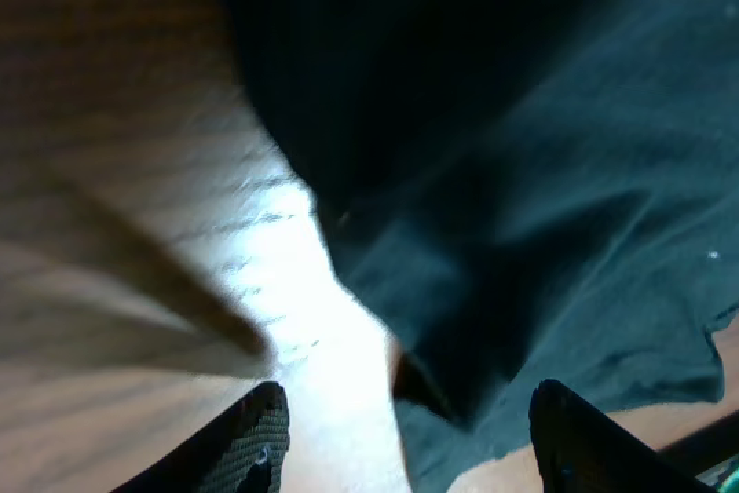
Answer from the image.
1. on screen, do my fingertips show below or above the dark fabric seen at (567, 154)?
In the image, the fingertips are below the dark fabric seen at (567, 154).
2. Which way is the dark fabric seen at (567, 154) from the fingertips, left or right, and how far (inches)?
1.3 in to the right or so.
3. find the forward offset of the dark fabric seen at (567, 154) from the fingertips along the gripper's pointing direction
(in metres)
The dark fabric seen at (567, 154): 0.020 m.
